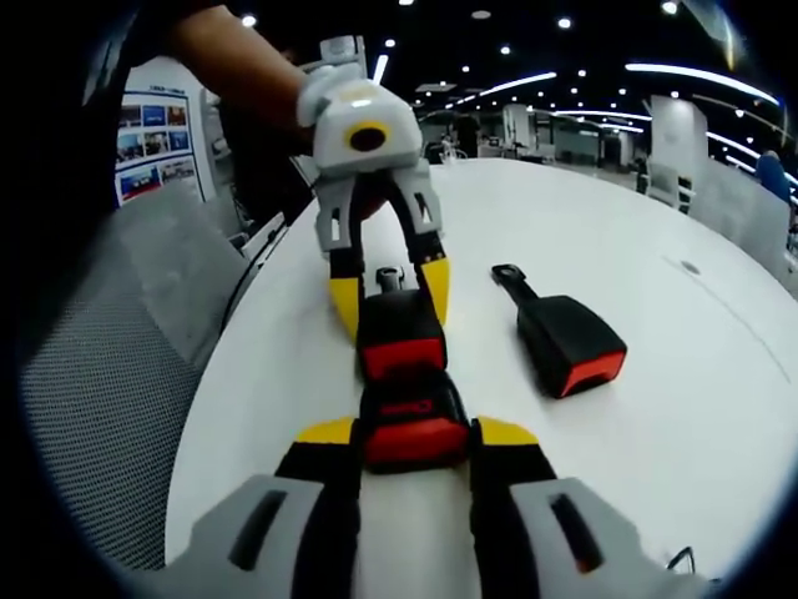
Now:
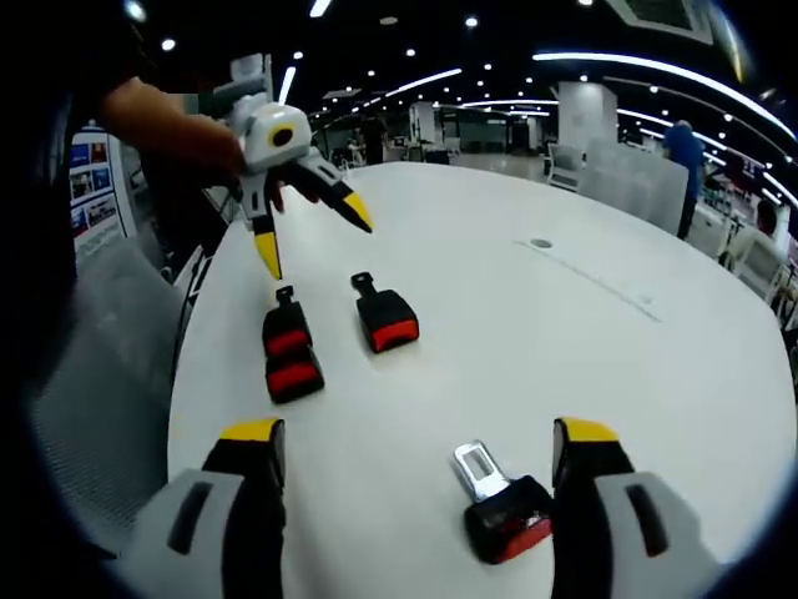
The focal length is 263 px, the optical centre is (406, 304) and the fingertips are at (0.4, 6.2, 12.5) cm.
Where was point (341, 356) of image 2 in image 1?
[493, 394]
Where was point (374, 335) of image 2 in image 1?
[572, 371]
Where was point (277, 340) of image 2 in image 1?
[384, 348]
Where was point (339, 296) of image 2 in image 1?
[477, 292]
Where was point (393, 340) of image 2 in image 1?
[587, 379]
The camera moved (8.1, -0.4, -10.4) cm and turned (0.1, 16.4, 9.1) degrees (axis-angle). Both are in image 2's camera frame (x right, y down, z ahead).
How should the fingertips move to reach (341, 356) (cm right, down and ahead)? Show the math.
In image 1: (493, 394)
Lens distortion: too large to triangulate
Depth by eye ≈ 24.8 cm
Right of the camera ≈ -6.4 cm
Down from the camera ≈ 5.0 cm
From the fingertips = (right, down, depth) - fingertips = (-6.4, 5.0, 24.8) - (0.4, 6.2, 12.5) = (-6.8, -1.2, 12.3) cm
Between the fingers? no
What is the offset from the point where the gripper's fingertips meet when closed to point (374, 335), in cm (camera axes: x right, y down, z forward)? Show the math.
In image 1: (572, 371)
Lens distortion: too large to triangulate
Depth by eye ≈ 23.5 cm
Right of the camera = (x - centre x) * depth / focal length = (374 - 406) * 23.5 / 263 = -2.9 cm
Down from the camera = (y - centre y) * depth / focal length = (335 - 304) * 23.5 / 263 = 2.8 cm
From the fingertips = (right, down, depth) - fingertips = (-2.9, 2.8, 23.5) - (0.4, 6.2, 12.5) = (-3.3, -3.4, 11.0) cm
Between the fingers? no
